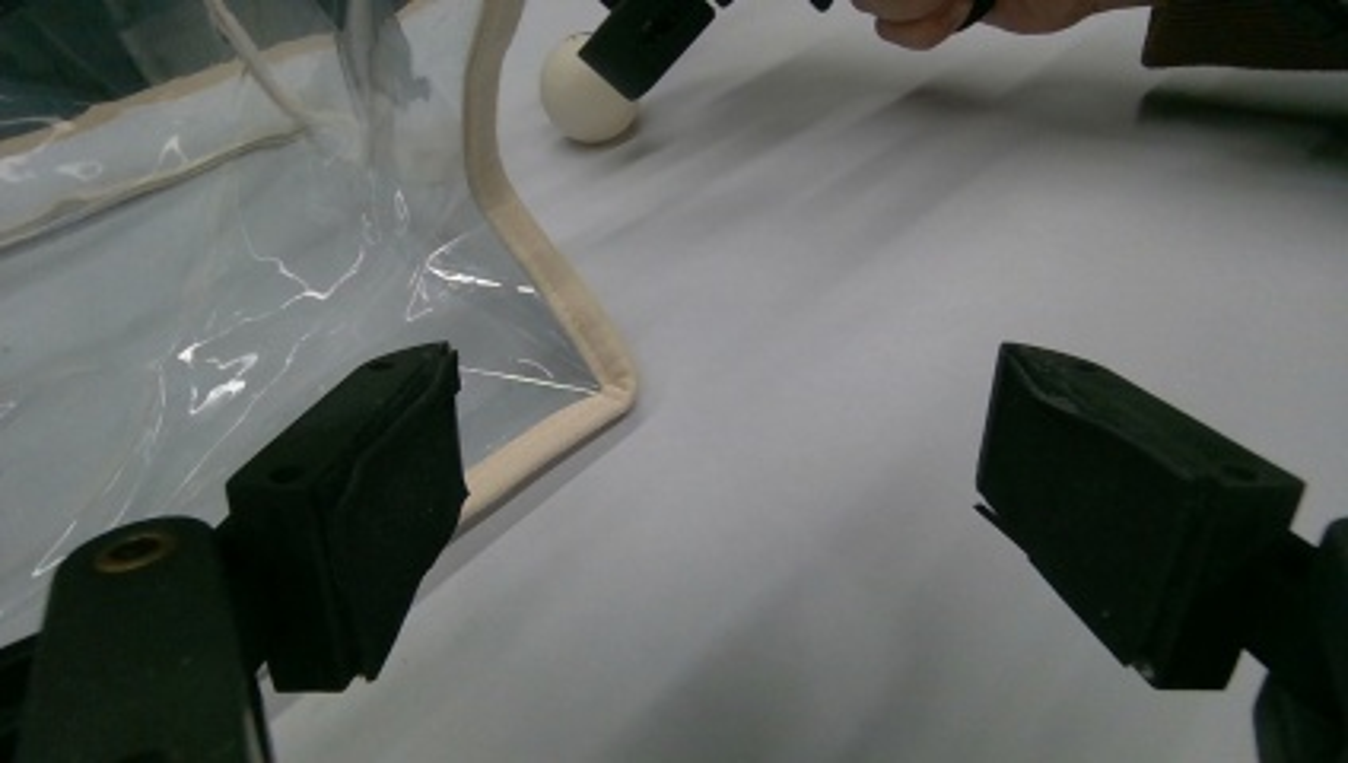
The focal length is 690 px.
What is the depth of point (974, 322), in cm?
19.4
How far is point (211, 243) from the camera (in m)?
0.25
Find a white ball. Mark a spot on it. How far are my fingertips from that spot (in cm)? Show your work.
Where the fingertips would meet: pixel (735, 394), depth ≈ 11.2 cm
White ball: pixel (586, 106), depth ≈ 26.2 cm
Forward = object depth − fingertip depth = 26.2 − 11.2 = 15.0 cm
Right of the fingertips ≈ -4.3 cm
Down from the fingertips ≈ -10.7 cm
Distance = √(forward² + right² + down²) = √(15.0² + (-4.3)² + (-10.7)²) = 18.9 cm
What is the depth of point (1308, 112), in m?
0.26
